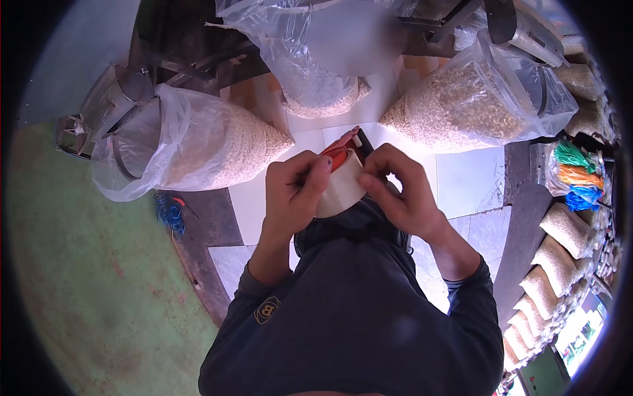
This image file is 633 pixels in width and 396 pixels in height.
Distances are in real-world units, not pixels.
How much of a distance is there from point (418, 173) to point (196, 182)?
0.706 m

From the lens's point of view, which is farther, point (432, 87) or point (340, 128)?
point (340, 128)

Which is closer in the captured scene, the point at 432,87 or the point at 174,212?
the point at 432,87

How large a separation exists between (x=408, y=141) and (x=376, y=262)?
1.193m

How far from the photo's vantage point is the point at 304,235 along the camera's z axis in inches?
19.81

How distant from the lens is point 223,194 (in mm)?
1645

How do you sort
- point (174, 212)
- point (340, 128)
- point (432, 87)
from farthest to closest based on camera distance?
point (174, 212)
point (340, 128)
point (432, 87)

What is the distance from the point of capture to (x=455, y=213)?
1.477 m

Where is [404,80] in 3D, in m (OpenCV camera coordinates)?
(0.646, -0.888, 1.245)

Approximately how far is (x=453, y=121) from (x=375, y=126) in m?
0.778

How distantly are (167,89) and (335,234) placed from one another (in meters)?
0.587

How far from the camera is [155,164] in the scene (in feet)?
1.237

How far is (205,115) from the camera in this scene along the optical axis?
58.4cm

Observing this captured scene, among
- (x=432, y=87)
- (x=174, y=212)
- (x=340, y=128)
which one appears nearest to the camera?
(x=432, y=87)

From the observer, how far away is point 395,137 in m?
1.292

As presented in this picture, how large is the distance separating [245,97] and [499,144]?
1637mm

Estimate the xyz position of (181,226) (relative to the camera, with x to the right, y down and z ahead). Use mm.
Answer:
(-1463, 290, 1795)

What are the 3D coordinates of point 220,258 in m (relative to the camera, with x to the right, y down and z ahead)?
(-1.012, 0.619, 1.866)

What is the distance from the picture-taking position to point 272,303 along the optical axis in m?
0.291

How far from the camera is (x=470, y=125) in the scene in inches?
21.96

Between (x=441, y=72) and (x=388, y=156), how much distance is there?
691 millimetres

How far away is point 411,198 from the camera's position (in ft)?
0.707

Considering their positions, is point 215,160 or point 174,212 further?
point 174,212
